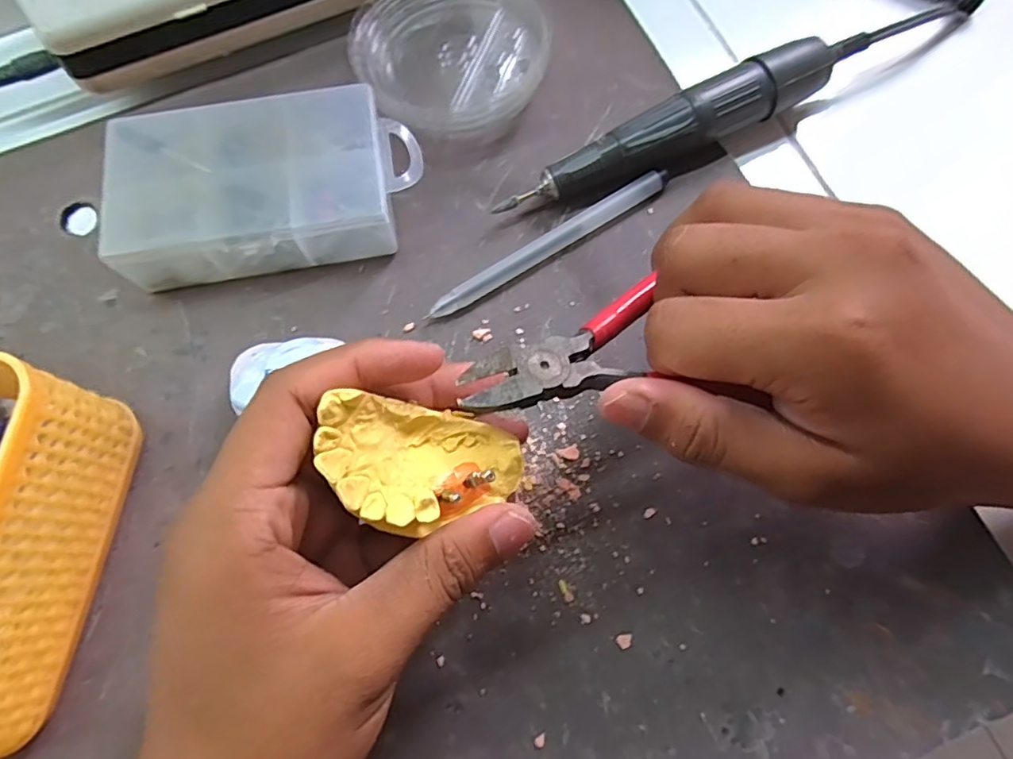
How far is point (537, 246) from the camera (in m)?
0.26
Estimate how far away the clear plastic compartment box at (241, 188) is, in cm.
26.4
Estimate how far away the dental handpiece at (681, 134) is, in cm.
27.4
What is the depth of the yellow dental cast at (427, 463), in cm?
17.4
